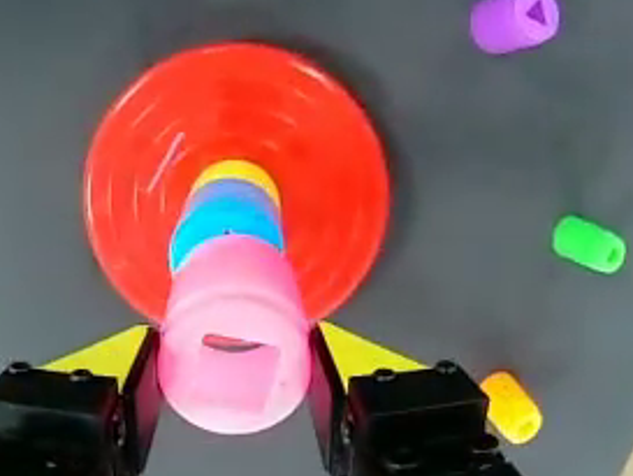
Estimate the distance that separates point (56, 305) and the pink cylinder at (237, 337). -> 22.2 centimetres
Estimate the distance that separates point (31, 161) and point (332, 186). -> 18.0 centimetres
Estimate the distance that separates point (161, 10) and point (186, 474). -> 32.3 centimetres
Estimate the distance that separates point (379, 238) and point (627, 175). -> 20.2 centimetres
